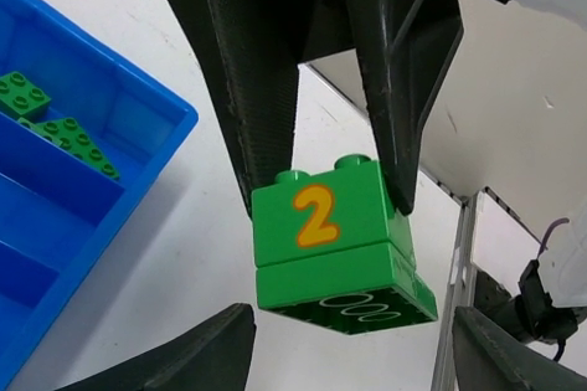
With x increasing toward the image's left edge, which of the green brick located at <11, 94> or the green lego located at <336, 210> has the smaller x?
=> the green lego
Looking from the camera, on which side of the green lego located at <336, 210> would you fail to find the green brick located at <11, 94>, left or right?
=> right
With focus locked on the green brick located at <11, 94>, does the green lego located at <336, 210> sit behind the focus or in front of the focus?
=> in front of the focus
